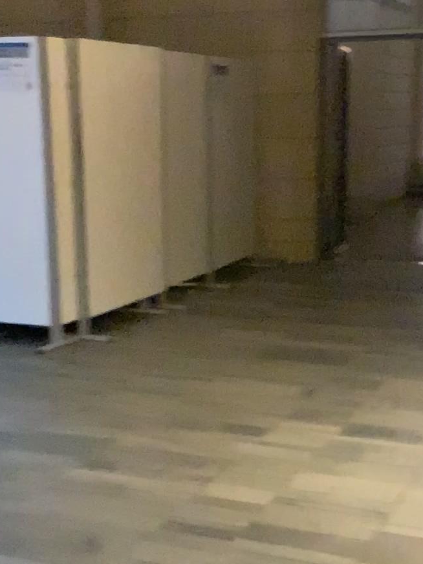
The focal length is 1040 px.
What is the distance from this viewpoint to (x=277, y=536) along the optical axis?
3619 mm

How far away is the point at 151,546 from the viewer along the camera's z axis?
353cm

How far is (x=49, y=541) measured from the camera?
141 inches

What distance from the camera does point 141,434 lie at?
473cm
